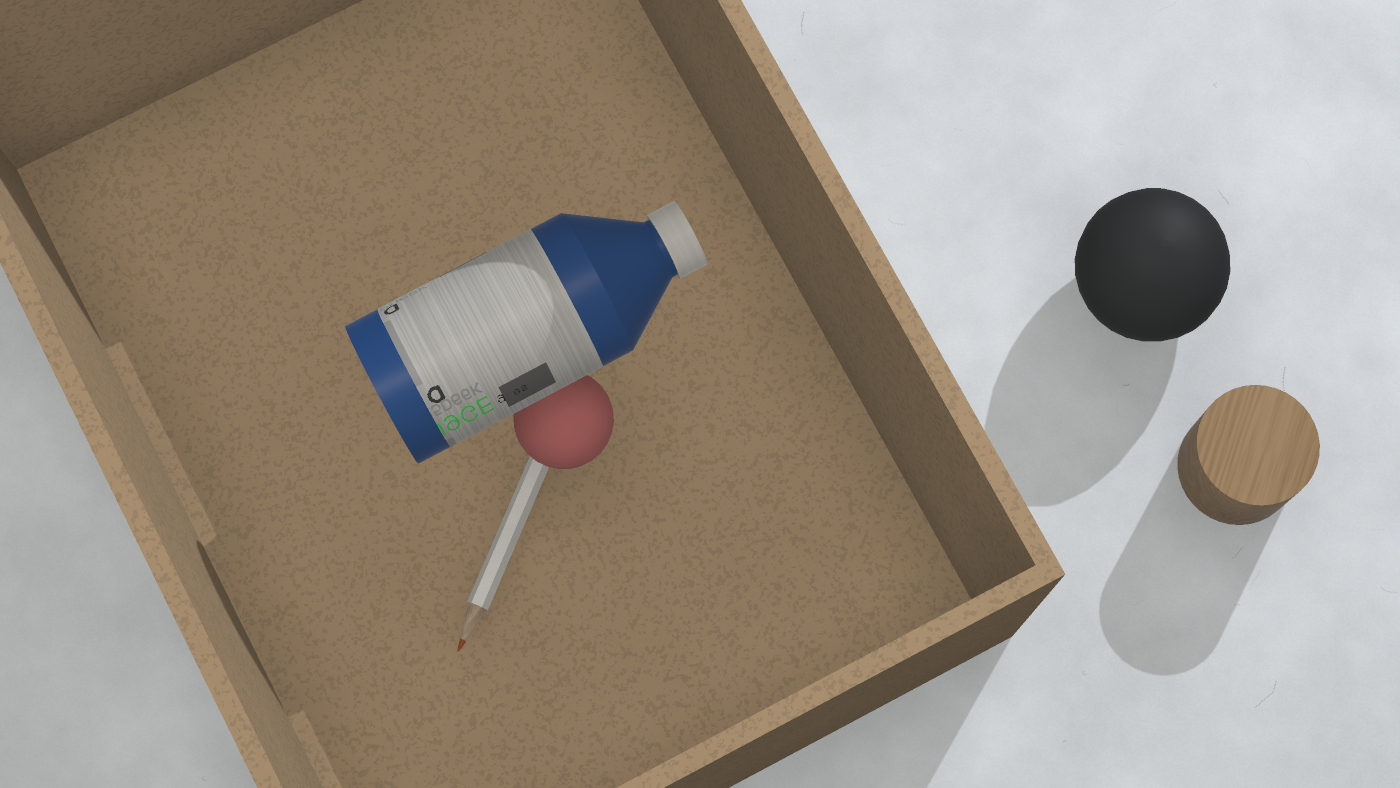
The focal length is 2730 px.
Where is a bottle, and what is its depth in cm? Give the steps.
Position in the image: (519, 322)
Opposite edges: (379, 396), (692, 230)
Size in the image = √((692 - 379)² + (396 - 230)²) = 354 px
Physical size ≈ 14.6 cm
Distance from the camera = focal length × physical size / size in the image = 2730 × 14.6 / 354 = 112.6 cm
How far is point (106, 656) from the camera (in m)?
1.176
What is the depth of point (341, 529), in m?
1.186
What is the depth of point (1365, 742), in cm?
117.1
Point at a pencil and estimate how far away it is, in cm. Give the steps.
Position in the image: (503, 546)
Opposite edges: (458, 650), (538, 463)
Size in the image = √((538 - 458)² + (650 - 463)²) = 203 px
Physical size ≈ 8.8 cm
Distance from the camera = focal length × physical size / size in the image = 2730 × 8.8 / 203 = 118.3 cm
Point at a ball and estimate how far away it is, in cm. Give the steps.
Position in the image: (567, 425)
Opposite edges: (525, 451), (611, 406)
Size in the image = √((611 - 525)² + (451 - 406)²) = 97 px
Physical size ≈ 4.1 cm
Distance from the camera = focal length × physical size / size in the image = 2730 × 4.1 / 97 = 115.4 cm
